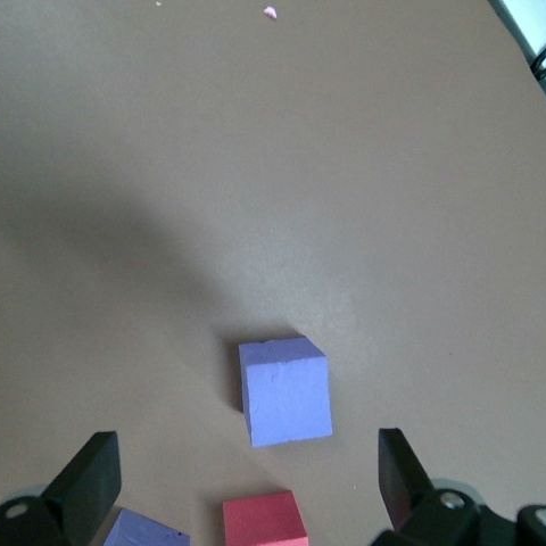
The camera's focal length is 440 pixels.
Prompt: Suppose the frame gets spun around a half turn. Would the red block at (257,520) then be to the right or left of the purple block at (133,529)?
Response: Left

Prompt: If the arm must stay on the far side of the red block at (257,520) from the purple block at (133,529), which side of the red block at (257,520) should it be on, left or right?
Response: Right

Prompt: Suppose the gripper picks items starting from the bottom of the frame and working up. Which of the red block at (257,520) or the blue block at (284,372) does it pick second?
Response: The blue block

